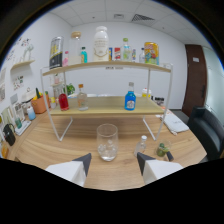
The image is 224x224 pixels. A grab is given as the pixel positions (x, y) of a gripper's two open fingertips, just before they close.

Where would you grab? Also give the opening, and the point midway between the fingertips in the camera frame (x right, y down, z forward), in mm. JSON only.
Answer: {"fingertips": [[153, 149], [171, 151]], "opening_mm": 87, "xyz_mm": [211, 159, 291]}

